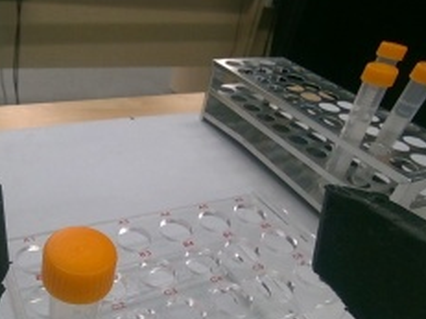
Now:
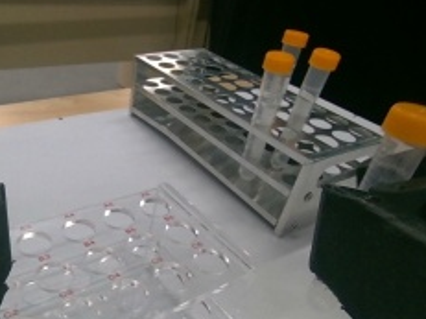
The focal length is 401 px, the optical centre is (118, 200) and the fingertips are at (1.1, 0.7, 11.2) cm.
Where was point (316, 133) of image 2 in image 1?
[411, 151]
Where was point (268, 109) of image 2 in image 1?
[359, 123]
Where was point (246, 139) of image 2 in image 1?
[329, 152]
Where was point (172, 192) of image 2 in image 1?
[265, 199]
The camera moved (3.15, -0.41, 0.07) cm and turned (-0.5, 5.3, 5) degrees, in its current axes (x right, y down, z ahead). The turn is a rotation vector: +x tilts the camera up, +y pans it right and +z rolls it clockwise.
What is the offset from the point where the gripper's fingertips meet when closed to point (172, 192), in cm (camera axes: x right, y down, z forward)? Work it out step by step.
Same point in image 1: (265, 199)
Lens distortion: small
With the camera's turn undone = (265, 199) rotated by (0.5, -5.3, -5) degrees = (223, 185)
Shift in x = 223 - 172 = 51 px
Pixels from centre = 223 - 118 = 105 px
Depth = (focal length × move right - pixels from centre × move ahead) / shift = (401 × 3.15 - 105 × 0.07) / 51 = (1263.15 - 7.35) / 51 = 1255.8 / 51 = 24.6 cm
Right of the camera = (x - centre x) × depth / focal length = (172 - 118) × 24.6 / 401 = 3.3 cm
Down from the camera = (y - centre y) × depth / focal length = (192 - 200) × 24.6 / 401 = -0.5 cm
Offset = (right, down, depth) - fingertips = (3.3, -0.5, 24.6) - (1.1, 0.7, 11.2) = (2.2, -1.2, 13.4) cm
Would the fingertips close on that exact spot? no
